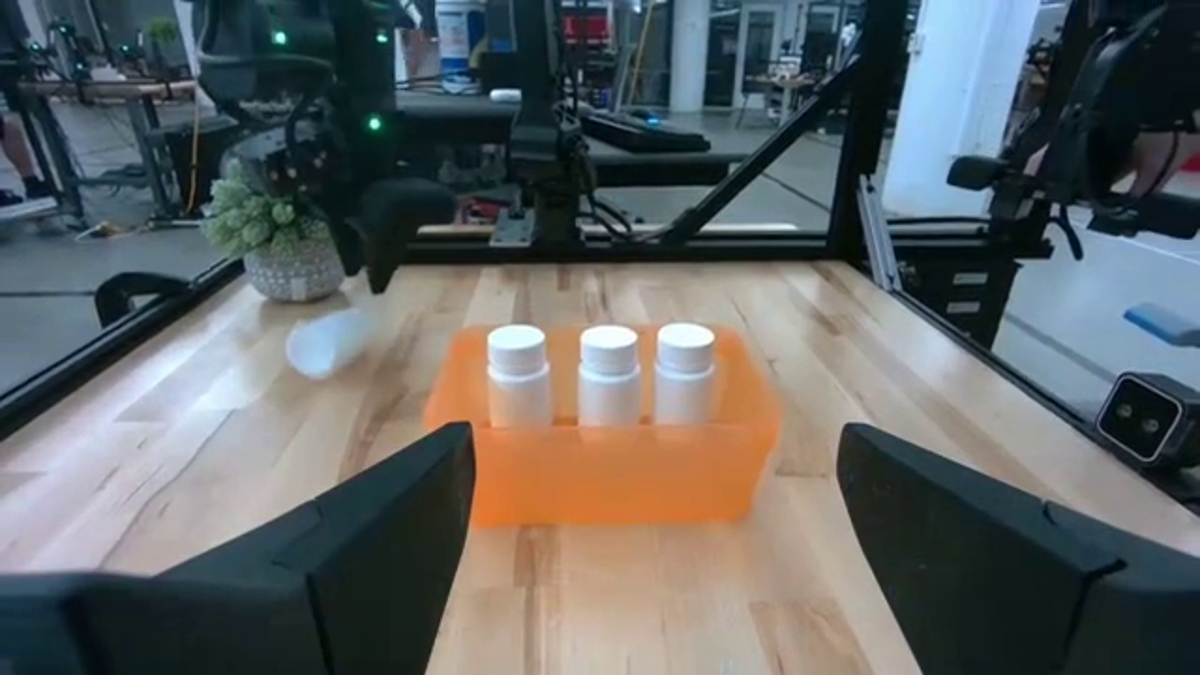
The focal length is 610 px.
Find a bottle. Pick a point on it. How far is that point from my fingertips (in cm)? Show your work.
Where the fingertips would meet: pixel (661, 449), depth ≈ 11.0 cm
Bottle: pixel (518, 366), depth ≈ 34.3 cm
Forward = object depth − fingertip depth = 34.3 − 11.0 = 23.3 cm
Right of the fingertips ≈ -5.9 cm
Down from the fingertips ≈ -0.6 cm
Total distance = √(forward² + right² + down²) = √(23.3² + (-5.9)² + (-0.6)²) = 24.0 cm
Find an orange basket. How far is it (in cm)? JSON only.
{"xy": [559, 475], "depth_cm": 32.7}
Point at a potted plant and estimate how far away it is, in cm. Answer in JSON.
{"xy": [259, 225], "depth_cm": 59.0}
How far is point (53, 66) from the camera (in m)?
3.184
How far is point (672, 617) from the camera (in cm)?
29.8
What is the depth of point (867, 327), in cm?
59.7
